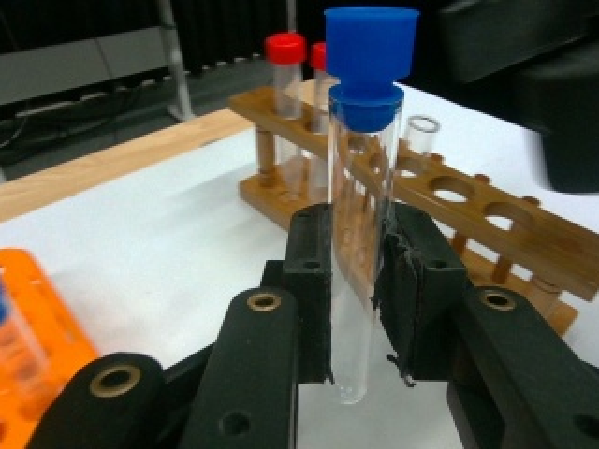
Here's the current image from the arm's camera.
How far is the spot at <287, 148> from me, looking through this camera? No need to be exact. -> Somewhere near 285 mm.
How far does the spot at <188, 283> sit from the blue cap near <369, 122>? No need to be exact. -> Just about 224 mm.
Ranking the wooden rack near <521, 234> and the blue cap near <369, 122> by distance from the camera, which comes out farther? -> Looks like the wooden rack.
